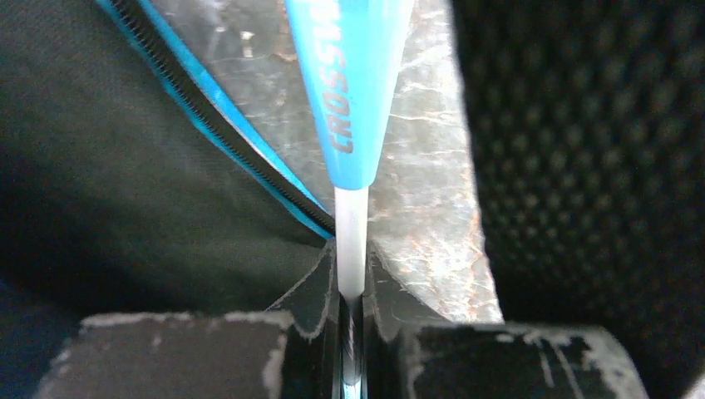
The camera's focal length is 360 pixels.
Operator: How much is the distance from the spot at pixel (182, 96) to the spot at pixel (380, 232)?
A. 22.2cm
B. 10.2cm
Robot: B.
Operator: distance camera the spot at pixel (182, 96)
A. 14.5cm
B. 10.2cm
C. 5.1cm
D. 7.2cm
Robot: A.
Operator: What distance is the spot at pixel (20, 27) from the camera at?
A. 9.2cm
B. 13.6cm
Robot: B.
